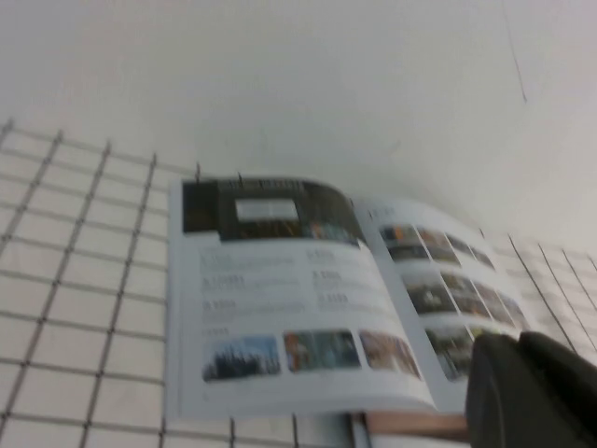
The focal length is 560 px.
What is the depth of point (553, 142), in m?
0.705
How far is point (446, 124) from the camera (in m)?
0.676
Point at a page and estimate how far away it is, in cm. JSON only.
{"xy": [284, 326], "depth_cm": 46.7}
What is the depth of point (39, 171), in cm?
55.7
